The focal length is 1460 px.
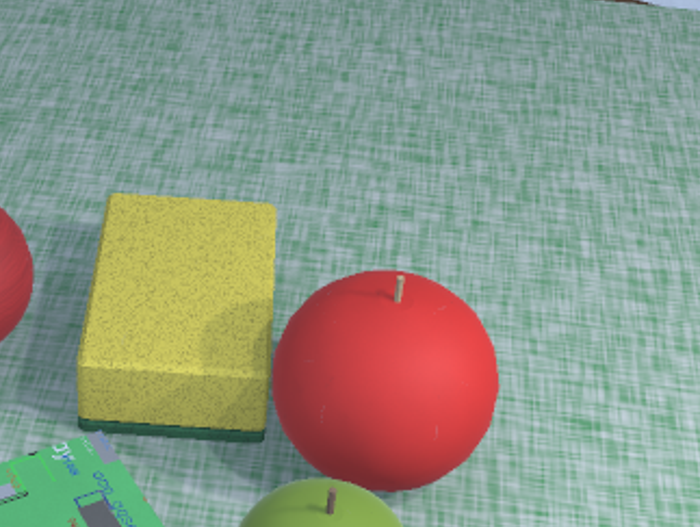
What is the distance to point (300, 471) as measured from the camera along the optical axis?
0.56 metres

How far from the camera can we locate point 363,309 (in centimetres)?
51.7

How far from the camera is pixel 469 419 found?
517 millimetres

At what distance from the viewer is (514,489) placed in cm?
56.0

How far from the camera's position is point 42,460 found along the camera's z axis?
49.4 cm

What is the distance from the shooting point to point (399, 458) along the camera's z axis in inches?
20.11

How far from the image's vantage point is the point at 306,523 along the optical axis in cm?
45.9

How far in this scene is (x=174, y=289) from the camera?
1.887 ft

